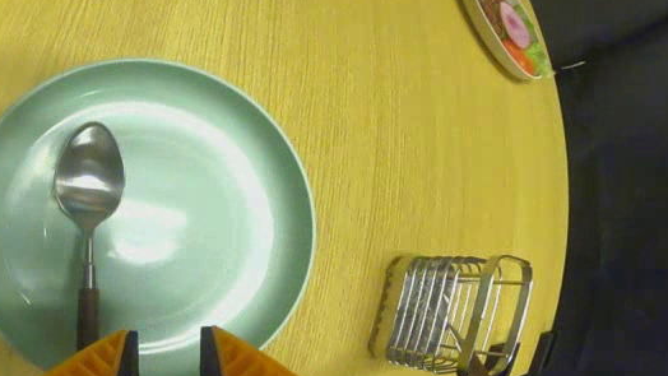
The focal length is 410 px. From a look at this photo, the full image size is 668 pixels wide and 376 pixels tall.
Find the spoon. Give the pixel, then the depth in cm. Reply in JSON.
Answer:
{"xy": [88, 214], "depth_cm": 18.7}

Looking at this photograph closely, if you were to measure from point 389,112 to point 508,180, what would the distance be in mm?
230

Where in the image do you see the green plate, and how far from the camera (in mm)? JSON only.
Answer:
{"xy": [242, 130], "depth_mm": 244}

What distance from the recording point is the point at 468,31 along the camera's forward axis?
20.24 inches

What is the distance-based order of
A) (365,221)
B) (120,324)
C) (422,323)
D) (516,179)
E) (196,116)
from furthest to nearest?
1. (516,179)
2. (365,221)
3. (422,323)
4. (196,116)
5. (120,324)

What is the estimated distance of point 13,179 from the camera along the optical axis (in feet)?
0.54

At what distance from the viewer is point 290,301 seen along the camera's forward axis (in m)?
0.25

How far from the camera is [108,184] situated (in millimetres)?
196

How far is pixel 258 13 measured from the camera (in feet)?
0.97

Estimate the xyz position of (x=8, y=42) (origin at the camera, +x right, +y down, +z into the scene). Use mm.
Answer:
(-187, -103, 173)

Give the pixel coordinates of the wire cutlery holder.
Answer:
(432, 309)

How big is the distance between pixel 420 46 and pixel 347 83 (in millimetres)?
142

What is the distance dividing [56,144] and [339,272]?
224 mm

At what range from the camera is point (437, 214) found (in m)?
0.39

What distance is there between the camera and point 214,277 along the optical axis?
23.8 cm

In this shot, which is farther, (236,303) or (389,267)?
(389,267)

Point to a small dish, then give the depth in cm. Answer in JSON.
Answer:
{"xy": [504, 24], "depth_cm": 54.8}

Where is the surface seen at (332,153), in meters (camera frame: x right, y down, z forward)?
(-0.001, -0.030, 0.321)

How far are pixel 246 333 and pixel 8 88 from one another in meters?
0.23

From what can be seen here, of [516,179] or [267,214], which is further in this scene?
[516,179]

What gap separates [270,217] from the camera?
0.850ft
